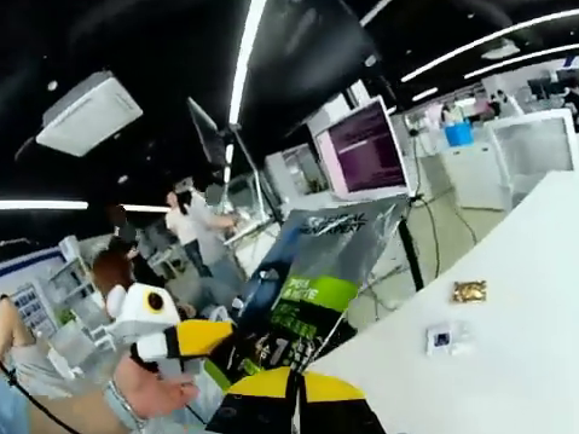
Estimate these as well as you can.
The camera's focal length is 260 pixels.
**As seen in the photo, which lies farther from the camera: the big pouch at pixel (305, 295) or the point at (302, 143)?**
point at (302, 143)

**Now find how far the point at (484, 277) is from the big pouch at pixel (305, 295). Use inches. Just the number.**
15.5

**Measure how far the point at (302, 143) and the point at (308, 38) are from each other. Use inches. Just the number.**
180.0

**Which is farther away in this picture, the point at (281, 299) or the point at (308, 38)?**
point at (308, 38)

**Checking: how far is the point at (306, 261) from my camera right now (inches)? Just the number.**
6.6

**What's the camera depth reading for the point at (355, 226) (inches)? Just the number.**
6.5

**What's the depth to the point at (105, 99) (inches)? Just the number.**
65.3

